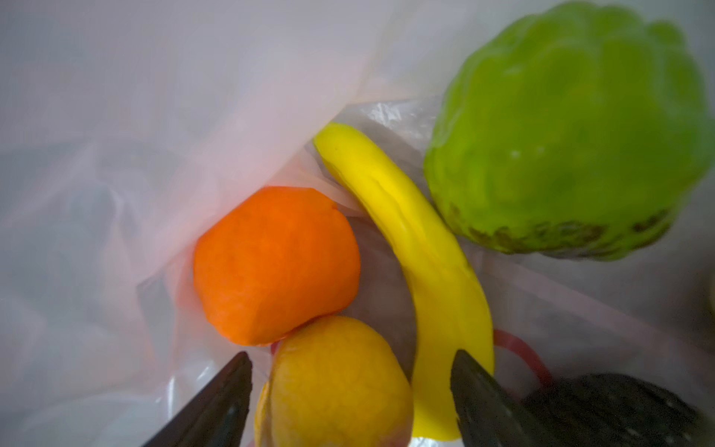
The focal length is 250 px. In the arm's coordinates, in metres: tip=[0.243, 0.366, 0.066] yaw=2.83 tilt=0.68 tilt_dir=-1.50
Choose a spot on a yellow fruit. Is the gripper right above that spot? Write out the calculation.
Yellow fruit: at (336, 383)
Going straight down, the gripper lands at: (348, 364)
Gap right in the picture ~ -0.002 m
Gap up in the picture ~ -0.003 m
Picture right, in the arm's axes = (cos(yaw), sin(yaw)) = (cos(2.83), sin(2.83)) = (-0.952, 0.307)
Picture up, in the arm's axes = (-sin(yaw), cos(yaw)) = (-0.307, -0.952)
Move = gap right * picture right + gap up * picture up = -0.002 * (-0.952, 0.307) + (-0.003) * (-0.307, -0.952) = (0.003, 0.002) m
Target = tip + move = (0.243, 0.366) + (0.003, 0.002) = (0.246, 0.368) m
Distance to move = sqrt(0.003**2 + 0.002**2) = 0.004 m
Lined up (within 0.02 m)? 0.004 < 0.02, so yes
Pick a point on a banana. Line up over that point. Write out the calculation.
Banana: at (418, 239)
Going straight down, the gripper lands at: (348, 364)
Gap right in the picture ~ 0.026 m
Gap up in the picture ~ 0.045 m
Picture right, in the arm's axes = (cos(yaw), sin(yaw)) = (cos(2.83), sin(2.83)) = (-0.952, 0.307)
Picture up, in the arm's axes = (-sin(yaw), cos(yaw)) = (-0.307, -0.952)
Move = gap right * picture right + gap up * picture up = 0.026 * (-0.952, 0.307) + 0.045 * (-0.307, -0.952) = (-0.039, -0.035) m
Target = tip + move = (0.243, 0.366) + (-0.039, -0.035) = (0.204, 0.331) m
Distance to move = sqrt((-0.039)**2 + (-0.035)**2) = 0.052 m
Lined up before the move (within 0.02 m)? 0.052 >= 0.02, so no
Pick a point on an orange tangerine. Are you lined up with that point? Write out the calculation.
Orange tangerine: at (275, 263)
Going straight down, the gripper lands at: (348, 364)
Gap right in the picture ~ -0.026 m
Gap up in the picture ~ 0.036 m
Picture right, in the arm's axes = (cos(yaw), sin(yaw)) = (cos(2.83), sin(2.83)) = (-0.952, 0.307)
Picture up, in the arm's axes = (-sin(yaw), cos(yaw)) = (-0.307, -0.952)
Move = gap right * picture right + gap up * picture up = -0.026 * (-0.952, 0.307) + 0.036 * (-0.307, -0.952) = (0.014, -0.042) m
Target = tip + move = (0.243, 0.366) + (0.014, -0.042) = (0.257, 0.324) m
Distance to move = sqrt(0.014**2 + (-0.042)**2) = 0.044 m
Lined up (within 0.02 m)? 0.044 >= 0.02, so no
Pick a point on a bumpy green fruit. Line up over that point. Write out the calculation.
Bumpy green fruit: at (569, 127)
Going straight down, the gripper lands at: (348, 364)
Gap right in the picture ~ 0.066 m
Gap up in the picture ~ 0.067 m
Picture right, in the arm's axes = (cos(yaw), sin(yaw)) = (cos(2.83), sin(2.83)) = (-0.952, 0.307)
Picture up, in the arm's axes = (-sin(yaw), cos(yaw)) = (-0.307, -0.952)
Move = gap right * picture right + gap up * picture up = 0.066 * (-0.952, 0.307) + 0.067 * (-0.307, -0.952) = (-0.083, -0.044) m
Target = tip + move = (0.243, 0.366) + (-0.083, -0.044) = (0.160, 0.322) m
Distance to move = sqrt((-0.083)**2 + (-0.044)**2) = 0.094 m
Lined up before the move (within 0.02 m)? 0.094 >= 0.02, so no
